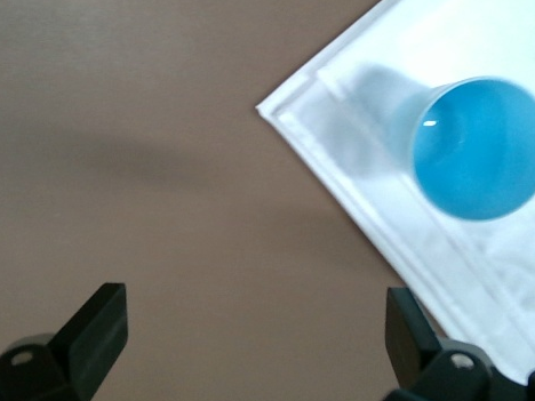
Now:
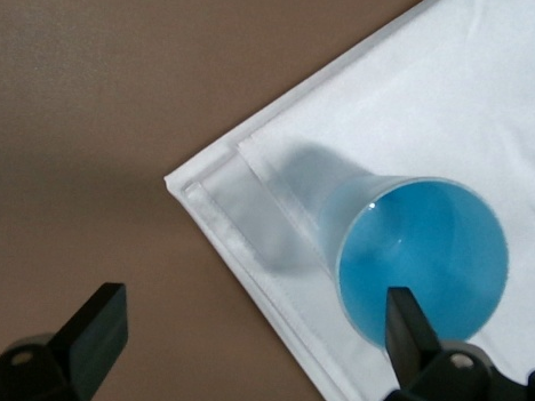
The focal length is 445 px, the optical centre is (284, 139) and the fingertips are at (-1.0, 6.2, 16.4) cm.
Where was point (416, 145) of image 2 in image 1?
[470, 60]
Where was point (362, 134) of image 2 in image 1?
[422, 53]
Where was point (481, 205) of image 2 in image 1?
[528, 98]
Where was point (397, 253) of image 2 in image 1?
[459, 152]
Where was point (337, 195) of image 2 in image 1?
[402, 108]
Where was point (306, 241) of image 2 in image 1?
[379, 149]
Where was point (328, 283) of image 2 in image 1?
[400, 183]
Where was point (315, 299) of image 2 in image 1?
[390, 197]
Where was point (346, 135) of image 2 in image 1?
[408, 55]
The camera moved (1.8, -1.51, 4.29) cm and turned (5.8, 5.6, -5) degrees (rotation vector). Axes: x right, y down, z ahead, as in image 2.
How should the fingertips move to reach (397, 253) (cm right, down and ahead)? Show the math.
In image 1: (459, 152)
Lens distortion: small
With the camera's turn undone = (459, 152) rotated by (-5.8, -5.6, 5) degrees = (408, 209)
Disparity in y = 209 - 253 = -44 px
Pixels from centre = 209 - 139 = 70 px
Depth = (focal length * move down - pixels from centre * move ahead) / disparity = (445 * (-1.51) - 70 * 4.29) / (-44) = (-671.95 - 300.3) / (-44) = -972.25 / (-44) = 22.1 cm
Right of the camera = (x - centre x) * depth / focal length = (397 - 284) * 22.1 / 445 = 5.6 cm
Down from the camera = (y - centre y) * depth / focal length = (253 - 139) * 22.1 / 445 = 5.7 cm
Offset = (right, down, depth) - fingertips = (5.6, 5.7, 22.1) - (-1.0, 6.2, 16.4) = (6.6, -0.5, 5.7) cm
If I closed now, would that point be between the fingertips? no
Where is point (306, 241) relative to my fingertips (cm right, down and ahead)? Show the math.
In image 1: (379, 149)
Lens distortion: small
With the camera's turn undone = (379, 149) rotated by (-5.8, -5.6, 5) degrees = (332, 200)
Disparity in y = 200 - 241 = -41 px
Pixels from centre = 200 - 139 = 61 px
Depth = (focal length * move down - pixels from centre * move ahead) / disparity = (445 * (-1.51) - 61 * 4.29) / (-41) = (-671.95 - 261.69) / (-41) = -933.64 / (-41) = 22.8 cm
Right of the camera = (x - centre x) * depth / focal length = (306 - 284) * 22.8 / 445 = 1.1 cm
Down from the camera = (y - centre y) * depth / focal length = (241 - 139) * 22.8 / 445 = 5.2 cm
Offset = (right, down, depth) - fingertips = (1.1, 5.2, 22.8) - (-1.0, 6.2, 16.4) = (2.1, -1.0, 6.4) cm
If I closed now, would that point be between the fingertips? no
